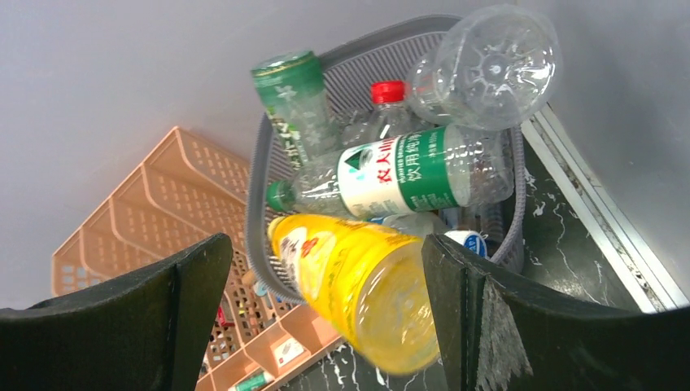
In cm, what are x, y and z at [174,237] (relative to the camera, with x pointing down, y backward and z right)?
(6.6, -60.1, -29.2)

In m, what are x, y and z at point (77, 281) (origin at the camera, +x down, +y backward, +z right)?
(0.137, -0.580, -0.445)

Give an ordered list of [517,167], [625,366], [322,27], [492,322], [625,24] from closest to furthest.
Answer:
1. [625,366]
2. [492,322]
3. [517,167]
4. [625,24]
5. [322,27]

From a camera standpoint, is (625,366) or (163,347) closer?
(625,366)

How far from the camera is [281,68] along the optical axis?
12.12 inches

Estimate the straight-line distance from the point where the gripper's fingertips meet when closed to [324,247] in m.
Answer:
0.059

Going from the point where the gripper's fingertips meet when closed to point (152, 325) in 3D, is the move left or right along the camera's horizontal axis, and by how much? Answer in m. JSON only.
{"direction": "left", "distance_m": 0.039}

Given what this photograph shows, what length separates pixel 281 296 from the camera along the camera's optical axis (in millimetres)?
291

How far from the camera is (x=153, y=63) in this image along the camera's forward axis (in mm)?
442

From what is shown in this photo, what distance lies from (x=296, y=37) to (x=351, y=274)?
1.257 feet

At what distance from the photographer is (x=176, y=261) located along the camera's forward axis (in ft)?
0.342

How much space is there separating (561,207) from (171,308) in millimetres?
511

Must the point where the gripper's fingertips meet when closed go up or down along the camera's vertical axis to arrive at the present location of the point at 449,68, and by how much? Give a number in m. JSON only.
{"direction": "up", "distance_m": 0.085}

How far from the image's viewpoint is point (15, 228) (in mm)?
630

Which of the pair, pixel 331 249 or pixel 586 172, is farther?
pixel 586 172

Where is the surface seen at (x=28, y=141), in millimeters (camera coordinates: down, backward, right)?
(-81, -489, -445)

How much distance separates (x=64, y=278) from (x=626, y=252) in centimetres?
81.3

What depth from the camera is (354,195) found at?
0.929 feet

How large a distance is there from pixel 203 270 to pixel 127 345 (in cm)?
4.3

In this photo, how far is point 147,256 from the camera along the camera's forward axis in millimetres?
632

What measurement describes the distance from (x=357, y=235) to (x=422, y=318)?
55 mm

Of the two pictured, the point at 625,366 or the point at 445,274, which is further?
the point at 445,274

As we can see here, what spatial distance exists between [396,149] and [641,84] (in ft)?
0.691

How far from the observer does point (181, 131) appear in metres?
0.514

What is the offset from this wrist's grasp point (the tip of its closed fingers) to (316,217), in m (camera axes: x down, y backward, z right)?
(-0.004, -0.105, -0.012)

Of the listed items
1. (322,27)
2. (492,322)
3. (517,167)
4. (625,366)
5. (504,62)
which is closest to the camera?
(625,366)

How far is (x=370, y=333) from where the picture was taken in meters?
0.167
